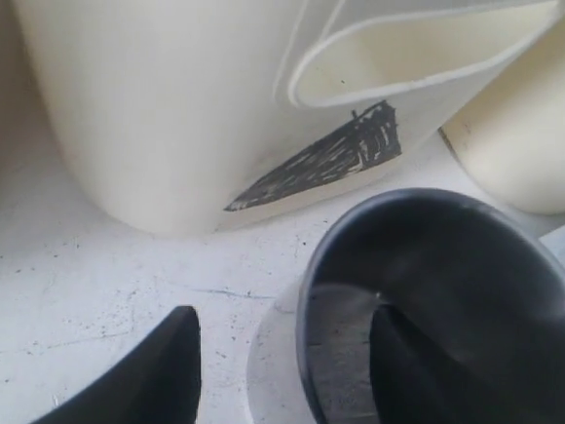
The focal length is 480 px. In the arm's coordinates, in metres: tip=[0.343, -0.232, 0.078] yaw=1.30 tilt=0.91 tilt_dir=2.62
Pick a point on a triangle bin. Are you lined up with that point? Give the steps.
Triangle bin: pixel (164, 117)
Spot straight below the gripper: (230, 382)
Gap right in the image ≈ -0.037 m
Gap up in the image ≈ 0.041 m
Image right, in the arm's axes = (cos(yaw), sin(yaw)) = (cos(1.30), sin(1.30)) = (0.267, 0.964)
Image up, in the arm's axes = (-sin(yaw), cos(yaw)) = (-0.964, 0.267)
Move = gap right * image right + gap up * image up = -0.037 * (0.267, 0.964) + 0.041 * (-0.964, 0.267) = (-0.049, -0.025) m
Target = tip + move = (0.343, -0.232) + (-0.049, -0.025) = (0.294, -0.257) m
Distance to move = sqrt((-0.049)^2 + (-0.025)^2) = 0.055 m
Lined up (within 0.02 m)? 0.055 >= 0.02, so no
